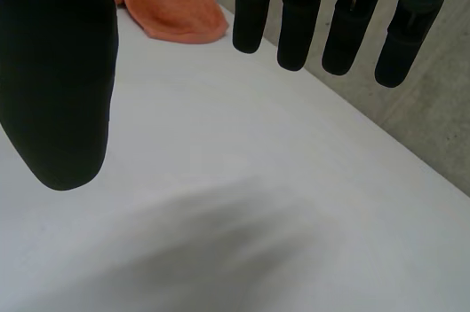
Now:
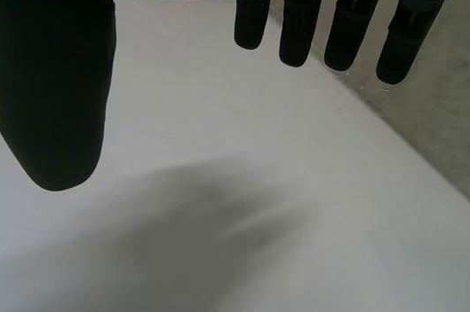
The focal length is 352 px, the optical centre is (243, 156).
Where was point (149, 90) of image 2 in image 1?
[185, 142]
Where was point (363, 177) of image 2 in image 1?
[398, 212]
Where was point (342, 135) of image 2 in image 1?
[370, 168]
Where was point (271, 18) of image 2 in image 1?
hidden
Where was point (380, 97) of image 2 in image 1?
[401, 125]
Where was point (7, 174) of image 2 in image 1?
[65, 244]
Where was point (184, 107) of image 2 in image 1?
[219, 156]
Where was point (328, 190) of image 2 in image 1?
[366, 229]
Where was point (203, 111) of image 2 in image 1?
[237, 158]
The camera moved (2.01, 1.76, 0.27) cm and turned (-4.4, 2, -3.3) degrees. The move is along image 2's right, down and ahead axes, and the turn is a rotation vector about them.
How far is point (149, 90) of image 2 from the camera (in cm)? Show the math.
Match in image 1: (185, 142)
Lens distortion: small
Without the rotation = (185, 142) rotated by (4.4, -2, 3.3) degrees = (174, 111)
Parallax in x = 174 - 149 = 25 px
Pixels from centre = 174 - 243 = -69 px
Depth = (focal length × move right - pixels from centre × move ahead) / parallax = (352 × 2.01 - (-69) × 0.27) / 25 = (707.52 - (-18.63)) / 25 = 726.15 / 25 = 29.0 cm
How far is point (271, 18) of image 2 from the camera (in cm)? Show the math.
Match in image 1: hidden, so can't triangulate
Estimated depth ≈ 75.2 cm
